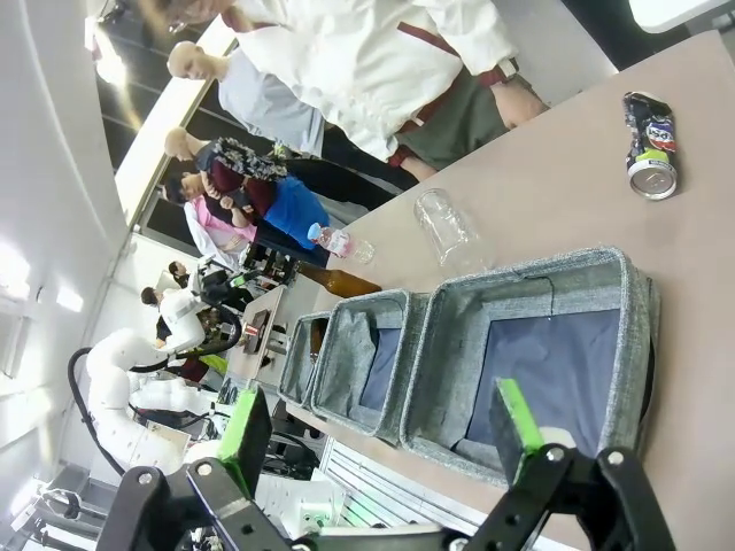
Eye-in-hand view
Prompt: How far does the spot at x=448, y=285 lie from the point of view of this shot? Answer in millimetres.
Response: 535 mm

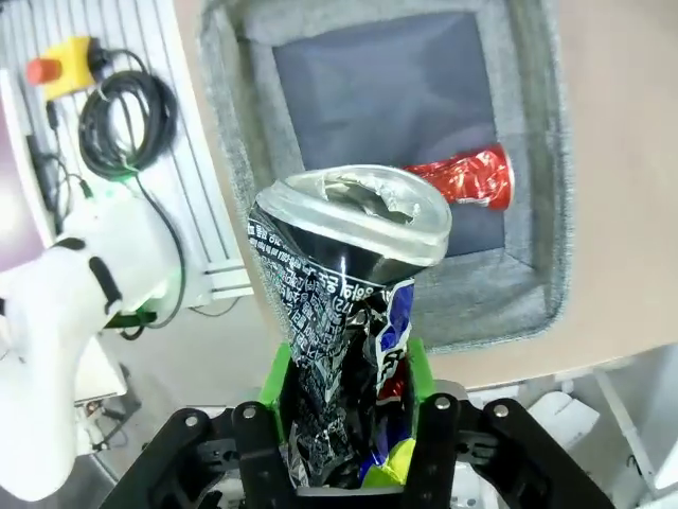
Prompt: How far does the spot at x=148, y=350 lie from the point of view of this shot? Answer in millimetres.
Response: 1624 mm

